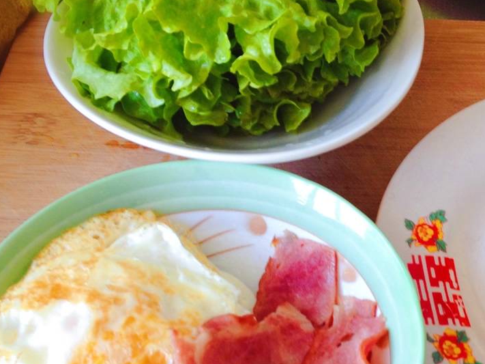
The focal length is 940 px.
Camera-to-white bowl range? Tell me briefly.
44.4 centimetres.
